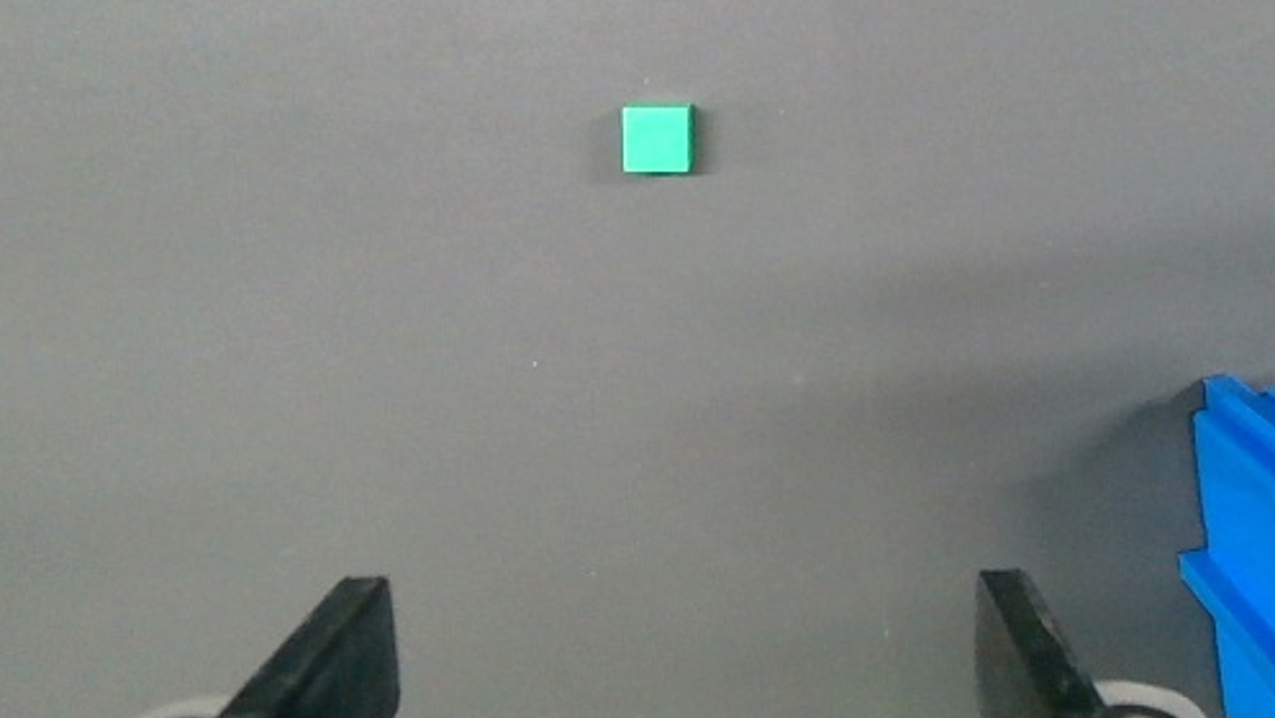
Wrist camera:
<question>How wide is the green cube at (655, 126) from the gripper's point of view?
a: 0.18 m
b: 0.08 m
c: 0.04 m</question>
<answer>c</answer>
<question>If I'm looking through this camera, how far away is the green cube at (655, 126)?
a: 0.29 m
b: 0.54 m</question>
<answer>b</answer>
